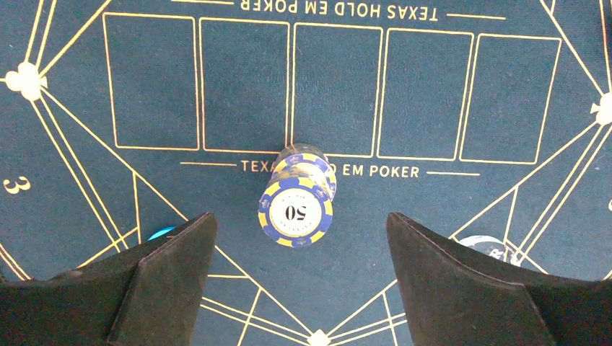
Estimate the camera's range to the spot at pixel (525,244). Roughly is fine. 250mm
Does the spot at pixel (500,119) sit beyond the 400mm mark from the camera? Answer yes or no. no
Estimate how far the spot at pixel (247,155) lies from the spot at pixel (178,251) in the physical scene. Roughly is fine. 129mm
